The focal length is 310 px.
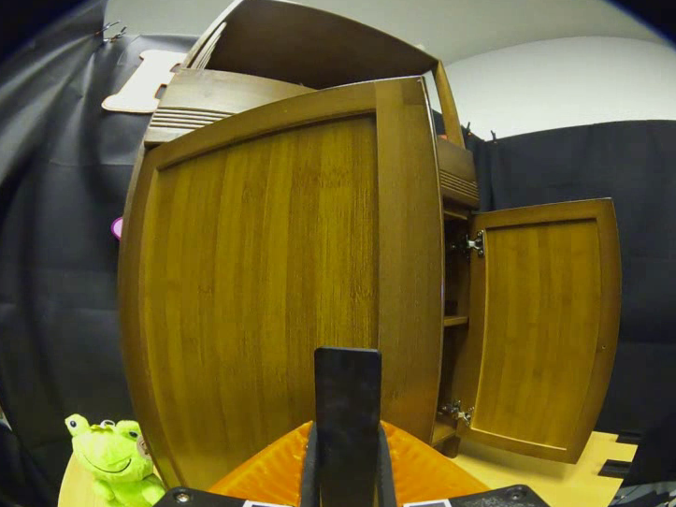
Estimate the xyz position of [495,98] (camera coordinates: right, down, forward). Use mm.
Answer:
(895, -1074, 1364)

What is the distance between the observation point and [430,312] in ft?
0.478

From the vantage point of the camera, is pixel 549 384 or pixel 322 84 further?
pixel 322 84

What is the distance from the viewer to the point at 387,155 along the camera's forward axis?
0.543 ft

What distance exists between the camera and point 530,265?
41.4 centimetres

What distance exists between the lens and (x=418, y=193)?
158mm

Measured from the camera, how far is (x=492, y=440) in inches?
16.49

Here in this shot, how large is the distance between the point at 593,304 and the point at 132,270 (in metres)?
0.586

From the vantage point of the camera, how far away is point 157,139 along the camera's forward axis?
0.248m

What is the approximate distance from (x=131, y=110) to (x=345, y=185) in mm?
709

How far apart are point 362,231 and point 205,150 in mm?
153

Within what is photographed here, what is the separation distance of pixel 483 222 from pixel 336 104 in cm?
41.1

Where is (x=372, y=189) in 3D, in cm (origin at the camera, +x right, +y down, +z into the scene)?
(2.0, -4.3, 16.9)

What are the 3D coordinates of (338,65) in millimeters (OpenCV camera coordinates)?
(-5, -584, 659)

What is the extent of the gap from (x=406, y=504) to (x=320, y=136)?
0.213 metres

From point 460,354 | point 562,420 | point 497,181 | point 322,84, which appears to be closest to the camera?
point 562,420

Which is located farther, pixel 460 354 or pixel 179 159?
pixel 460 354

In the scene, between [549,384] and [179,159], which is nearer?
[179,159]

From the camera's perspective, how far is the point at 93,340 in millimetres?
470

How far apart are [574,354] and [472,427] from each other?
279 millimetres

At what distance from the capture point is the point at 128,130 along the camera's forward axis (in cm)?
52.0

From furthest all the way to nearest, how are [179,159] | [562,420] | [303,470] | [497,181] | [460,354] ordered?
[497,181] > [460,354] > [562,420] > [179,159] > [303,470]

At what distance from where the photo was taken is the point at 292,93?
344 millimetres
